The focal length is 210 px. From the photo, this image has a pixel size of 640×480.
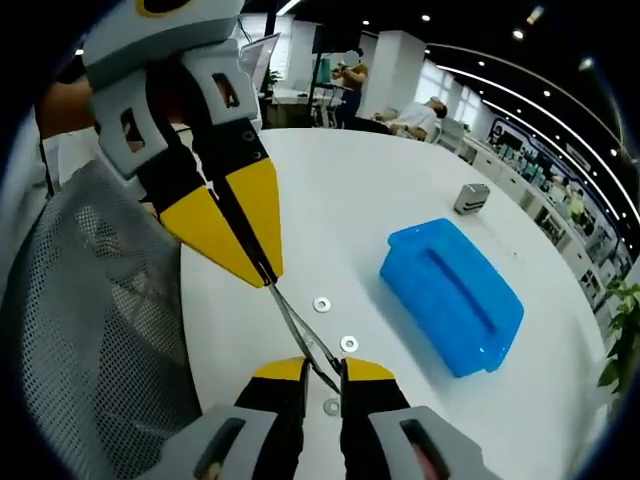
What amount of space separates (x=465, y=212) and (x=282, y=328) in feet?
1.410

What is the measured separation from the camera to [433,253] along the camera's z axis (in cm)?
26.8

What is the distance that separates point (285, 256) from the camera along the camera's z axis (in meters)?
0.236

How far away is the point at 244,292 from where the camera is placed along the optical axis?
19.7 cm

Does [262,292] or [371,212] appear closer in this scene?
[262,292]

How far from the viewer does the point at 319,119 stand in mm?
1883

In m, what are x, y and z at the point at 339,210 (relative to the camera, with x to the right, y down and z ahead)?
(0.025, -0.065, 0.312)

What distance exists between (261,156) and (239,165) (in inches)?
0.40

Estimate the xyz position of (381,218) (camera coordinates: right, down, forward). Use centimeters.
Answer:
(9.0, -5.5, 31.6)

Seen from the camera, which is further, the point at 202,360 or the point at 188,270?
the point at 188,270

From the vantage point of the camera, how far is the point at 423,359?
173 mm

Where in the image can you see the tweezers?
(291, 321)

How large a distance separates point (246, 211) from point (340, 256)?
0.182m

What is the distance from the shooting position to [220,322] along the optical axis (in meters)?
0.171

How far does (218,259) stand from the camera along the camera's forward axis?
69mm

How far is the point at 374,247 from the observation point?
26.9 centimetres

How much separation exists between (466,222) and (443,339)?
314mm

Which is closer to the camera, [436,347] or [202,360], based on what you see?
[202,360]
